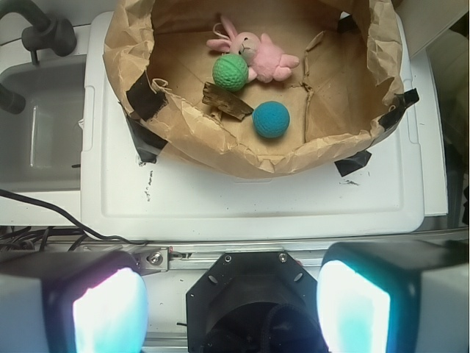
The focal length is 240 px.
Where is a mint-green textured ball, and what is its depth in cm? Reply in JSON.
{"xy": [230, 68], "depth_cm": 24.7}
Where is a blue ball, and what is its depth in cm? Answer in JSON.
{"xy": [272, 119], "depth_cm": 25.0}
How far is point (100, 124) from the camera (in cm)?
28.8
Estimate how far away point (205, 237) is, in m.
0.276
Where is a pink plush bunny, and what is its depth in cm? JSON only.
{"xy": [268, 62], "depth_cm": 26.2}
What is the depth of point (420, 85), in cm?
28.8
